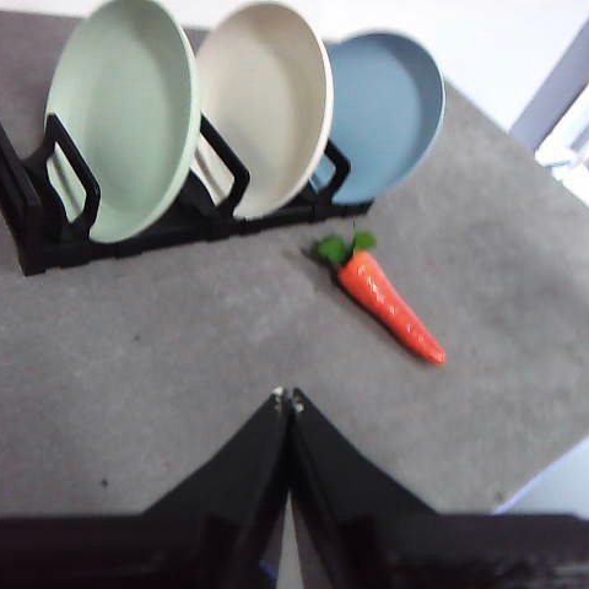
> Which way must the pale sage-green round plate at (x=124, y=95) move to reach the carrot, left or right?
right
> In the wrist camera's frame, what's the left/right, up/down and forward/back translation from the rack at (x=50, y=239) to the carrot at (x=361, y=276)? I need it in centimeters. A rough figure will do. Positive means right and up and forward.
27, -3, 8
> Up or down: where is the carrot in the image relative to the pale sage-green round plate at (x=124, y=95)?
down
